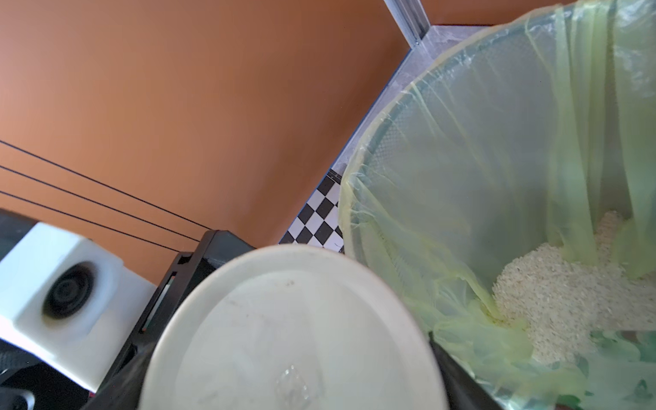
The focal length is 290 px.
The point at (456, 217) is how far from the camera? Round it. 13 inches
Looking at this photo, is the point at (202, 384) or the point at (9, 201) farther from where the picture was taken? the point at (9, 201)
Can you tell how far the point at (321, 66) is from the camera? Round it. 24 inches
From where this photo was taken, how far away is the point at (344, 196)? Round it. 10 inches
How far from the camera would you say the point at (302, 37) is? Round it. 22 inches
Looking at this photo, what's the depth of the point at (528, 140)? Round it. 11 inches
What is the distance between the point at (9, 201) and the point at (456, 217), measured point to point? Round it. 26 inches
